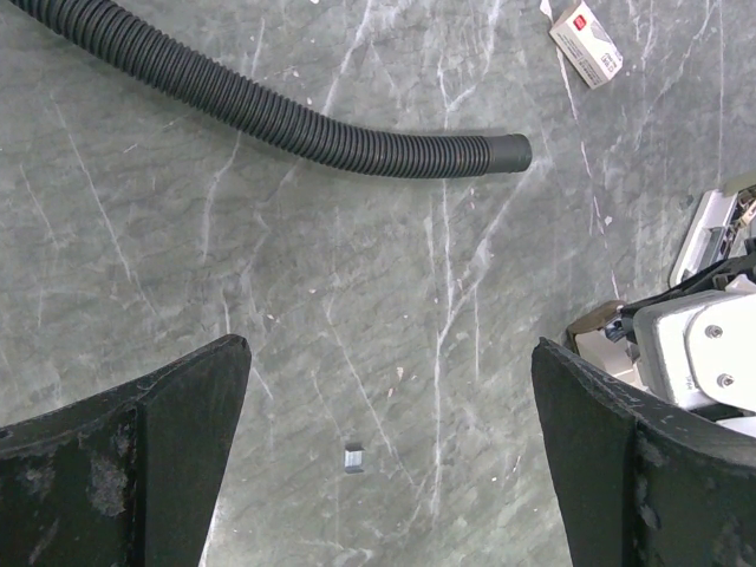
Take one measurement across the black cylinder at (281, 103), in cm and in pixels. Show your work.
Real size ≈ 23.3 cm
Edges: (50, 28), (494, 173)
Size in pixels = √((494 − 50)² + (173 − 28)²) = 467 px
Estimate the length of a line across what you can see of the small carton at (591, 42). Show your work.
Real size ≈ 3.0 cm
Edges: (569, 58), (605, 32)
Size in pixels = √((605 − 569)² + (58 − 32)²) = 44 px
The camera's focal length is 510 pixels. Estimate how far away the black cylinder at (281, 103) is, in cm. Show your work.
Depth = focal length × real size ÷ size in pixels = 510 × 23.3 ÷ 467 = 25.4 cm
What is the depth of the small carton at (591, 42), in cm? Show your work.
Depth = focal length × real size ÷ size in pixels = 510 × 3.0 ÷ 44 = 34.8 cm
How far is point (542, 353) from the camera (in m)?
0.138
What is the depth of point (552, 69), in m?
0.367
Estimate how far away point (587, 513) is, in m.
0.103
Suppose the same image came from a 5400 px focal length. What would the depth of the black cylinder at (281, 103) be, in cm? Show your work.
Depth = focal length × real size ÷ size in pixels = 5400 × 23.3 ÷ 467 = 269.4 cm
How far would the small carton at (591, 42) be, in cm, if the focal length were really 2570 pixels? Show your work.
Depth = focal length × real size ÷ size in pixels = 2570 × 3.0 ÷ 44 = 175.2 cm
